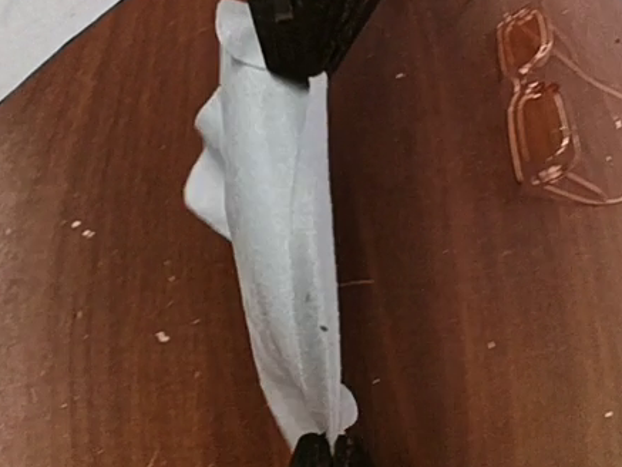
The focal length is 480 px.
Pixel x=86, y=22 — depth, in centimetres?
20.7 cm
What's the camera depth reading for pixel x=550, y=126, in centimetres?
26.7 cm
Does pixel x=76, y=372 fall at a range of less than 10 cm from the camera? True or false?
False
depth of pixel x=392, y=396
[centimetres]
20.7 cm
